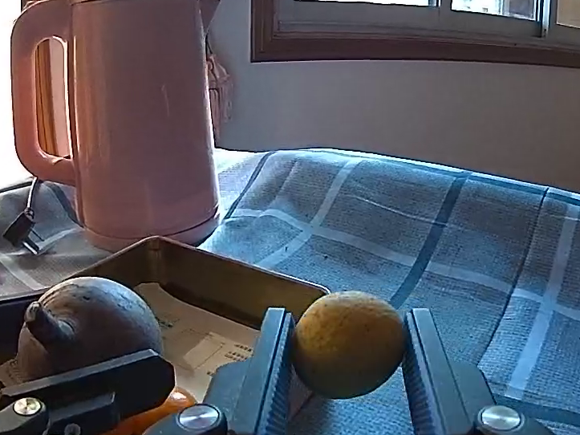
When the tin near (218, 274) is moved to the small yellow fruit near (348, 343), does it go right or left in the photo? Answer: Right
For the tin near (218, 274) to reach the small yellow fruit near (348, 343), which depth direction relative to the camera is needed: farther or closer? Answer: Closer
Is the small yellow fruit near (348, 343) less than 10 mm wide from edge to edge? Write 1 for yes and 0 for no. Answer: 0
